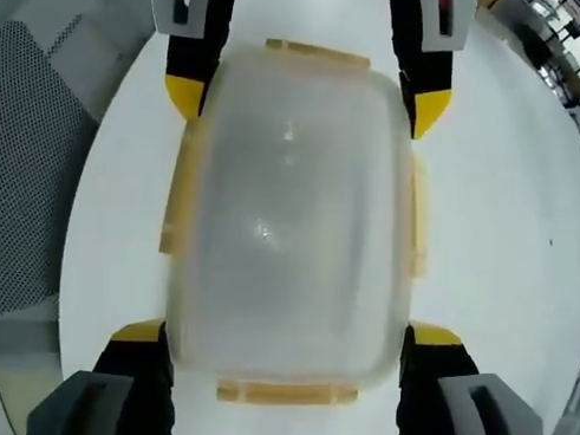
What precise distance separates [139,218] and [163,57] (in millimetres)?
159

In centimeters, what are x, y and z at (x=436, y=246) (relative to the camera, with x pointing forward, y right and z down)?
(18.6, 12.5, 2.5)

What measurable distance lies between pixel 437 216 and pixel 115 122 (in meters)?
0.292

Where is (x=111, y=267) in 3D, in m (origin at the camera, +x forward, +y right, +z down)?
(0.148, -0.131, 0.038)

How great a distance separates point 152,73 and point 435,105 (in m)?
0.228

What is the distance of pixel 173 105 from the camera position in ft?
0.578

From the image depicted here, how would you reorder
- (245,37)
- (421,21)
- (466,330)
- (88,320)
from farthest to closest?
(245,37) > (466,330) > (88,320) > (421,21)

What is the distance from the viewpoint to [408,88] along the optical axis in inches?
3.83

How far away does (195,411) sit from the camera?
137 millimetres

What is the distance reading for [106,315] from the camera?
0.462ft

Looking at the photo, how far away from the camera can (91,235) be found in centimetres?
14.9

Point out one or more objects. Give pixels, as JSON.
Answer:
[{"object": "white round desk", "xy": [497, 222]}]

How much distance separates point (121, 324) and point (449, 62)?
9.87 inches

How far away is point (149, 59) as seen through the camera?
0.596 ft

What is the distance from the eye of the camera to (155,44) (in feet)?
0.610

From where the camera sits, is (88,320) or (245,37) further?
(245,37)

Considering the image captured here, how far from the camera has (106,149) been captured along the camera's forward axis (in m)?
0.162

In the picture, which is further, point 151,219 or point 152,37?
point 152,37
